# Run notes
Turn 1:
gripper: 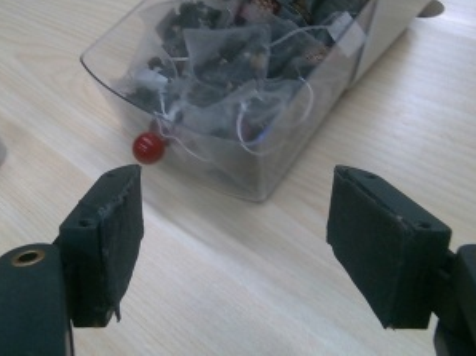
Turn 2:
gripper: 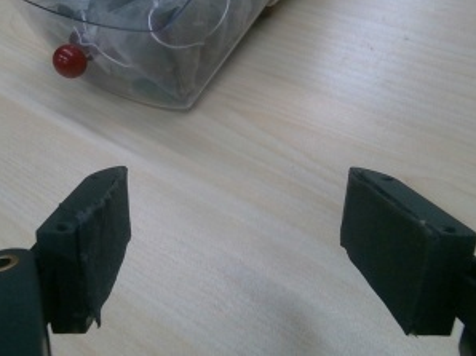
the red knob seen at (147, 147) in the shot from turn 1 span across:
1.7 centimeters
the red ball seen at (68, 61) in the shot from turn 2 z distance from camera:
18.0 centimeters
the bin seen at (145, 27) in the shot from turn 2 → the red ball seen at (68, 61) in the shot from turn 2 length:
5.2 centimeters
